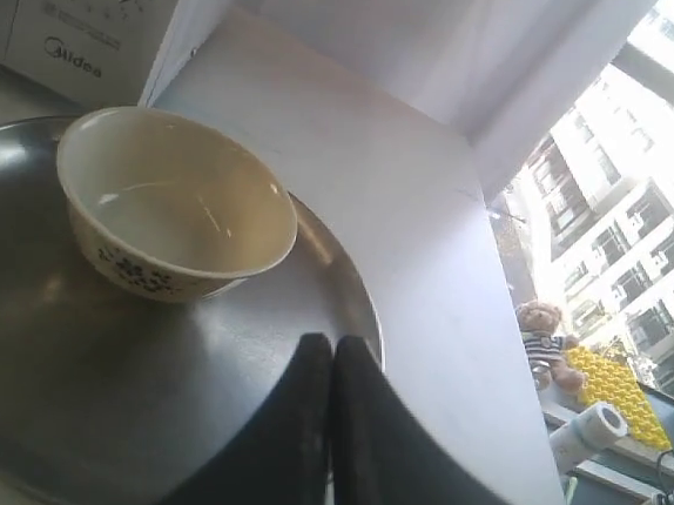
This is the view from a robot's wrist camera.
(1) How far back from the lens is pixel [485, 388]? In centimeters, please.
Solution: 42.2 cm.
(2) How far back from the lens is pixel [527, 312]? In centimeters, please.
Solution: 181.2 cm.
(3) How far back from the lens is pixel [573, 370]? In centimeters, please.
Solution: 167.1 cm.
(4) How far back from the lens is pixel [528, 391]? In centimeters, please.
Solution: 44.5 cm.
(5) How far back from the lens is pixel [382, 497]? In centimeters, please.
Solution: 6.6 cm.
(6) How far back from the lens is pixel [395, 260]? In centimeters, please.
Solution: 48.0 cm.
